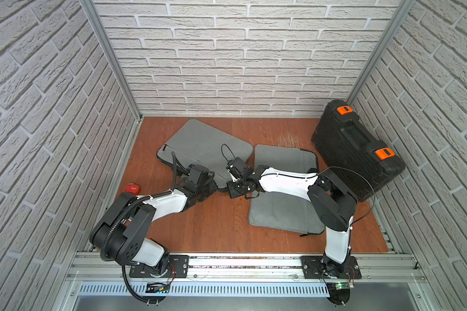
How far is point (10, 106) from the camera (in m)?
0.523
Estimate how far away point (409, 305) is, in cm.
72.0
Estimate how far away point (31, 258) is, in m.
0.597
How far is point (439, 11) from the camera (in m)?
0.682
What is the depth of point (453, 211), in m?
0.635
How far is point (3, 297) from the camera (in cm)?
52.6
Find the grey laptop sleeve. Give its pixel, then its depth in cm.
(295, 214), 84.6 cm
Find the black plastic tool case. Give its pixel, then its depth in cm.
(342, 141), 87.7 cm
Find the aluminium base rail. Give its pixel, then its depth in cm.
(205, 267), 76.5 cm
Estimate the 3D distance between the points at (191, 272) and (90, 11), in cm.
103.9
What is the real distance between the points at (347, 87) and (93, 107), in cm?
121.0
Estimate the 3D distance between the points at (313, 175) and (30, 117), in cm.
77.7
